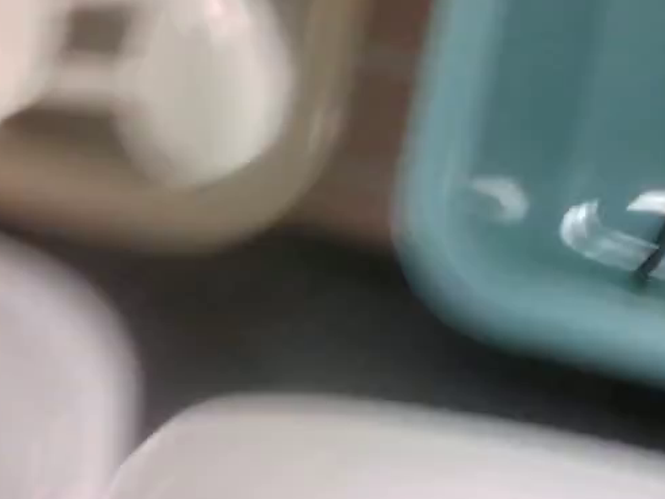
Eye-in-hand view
How far back from the lens is pixel column 166, row 149, in centimetres?
Answer: 32.7 centimeters.
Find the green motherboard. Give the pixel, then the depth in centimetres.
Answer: I can't spot any green motherboard.
What distance separates pixel column 45, row 26 from the camera, in centimetres?
Answer: 34.7 centimeters from the camera.
